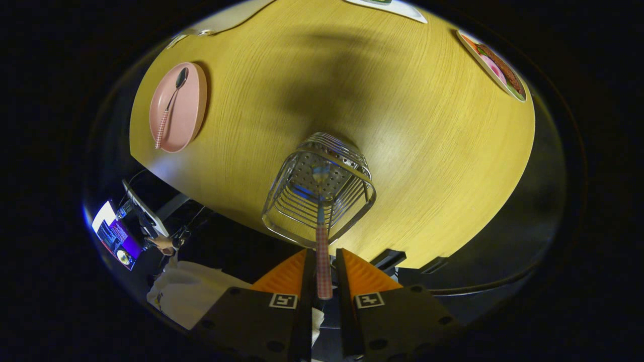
Can you estimate how far pixel <275, 146> is from pixel <365, 131>? Use cm.
11.9
what depth is pixel <275, 146> at
Use cm.
21.1
depth check: pixel <436, 270> vs pixel <287, 79>, which is farther
pixel <436, 270>
Check whether the distance from the camera to pixel <413, 110> exceeds 11 cm.
Yes.
Which has the larger depth value, pixel <405, 236> or pixel <419, 168>?
pixel <405, 236>
